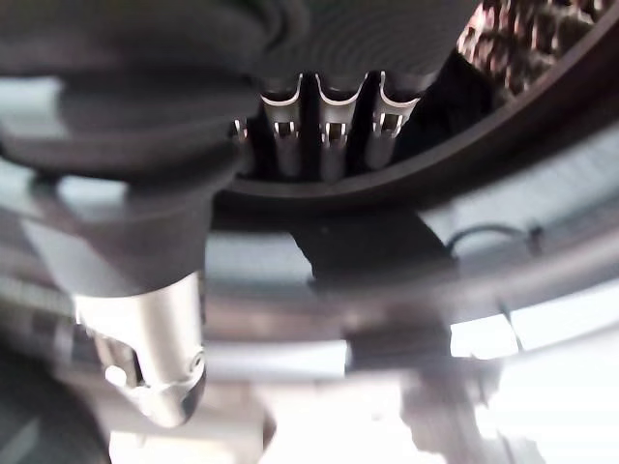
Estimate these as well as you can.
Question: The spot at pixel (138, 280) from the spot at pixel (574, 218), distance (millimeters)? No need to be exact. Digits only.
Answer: 188

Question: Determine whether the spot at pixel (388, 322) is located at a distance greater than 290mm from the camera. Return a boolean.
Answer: false

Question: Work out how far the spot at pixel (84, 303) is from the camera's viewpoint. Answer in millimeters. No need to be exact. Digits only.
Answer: 68

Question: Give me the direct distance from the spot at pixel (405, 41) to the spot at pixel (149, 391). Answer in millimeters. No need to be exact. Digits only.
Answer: 111

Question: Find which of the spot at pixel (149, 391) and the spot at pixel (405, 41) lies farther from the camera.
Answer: spot at pixel (149, 391)

